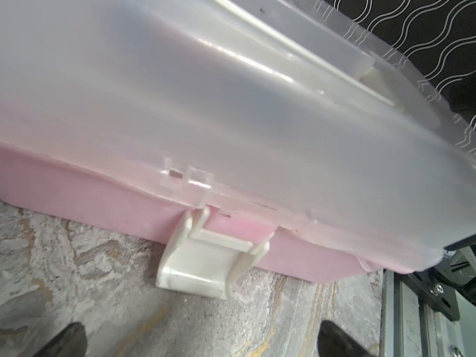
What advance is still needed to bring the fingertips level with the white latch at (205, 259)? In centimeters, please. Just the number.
3.9
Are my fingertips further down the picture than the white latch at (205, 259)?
yes
